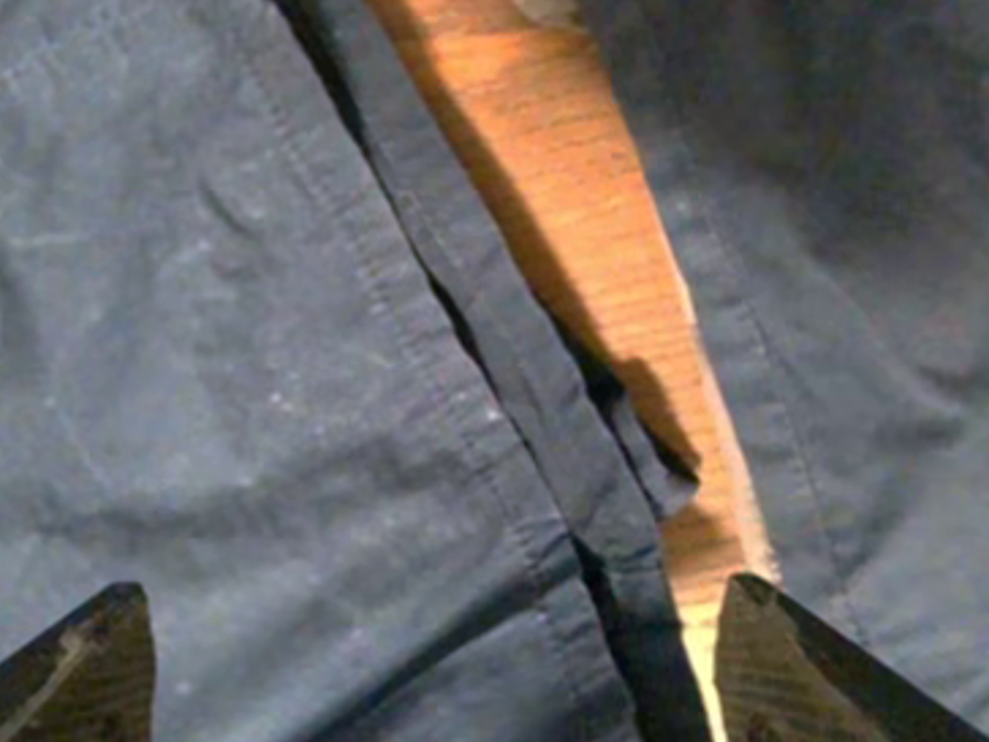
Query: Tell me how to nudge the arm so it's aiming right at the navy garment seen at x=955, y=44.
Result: 105 millimeters right; 50 millimeters up
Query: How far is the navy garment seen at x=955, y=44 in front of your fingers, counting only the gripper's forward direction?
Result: around 113 millimeters
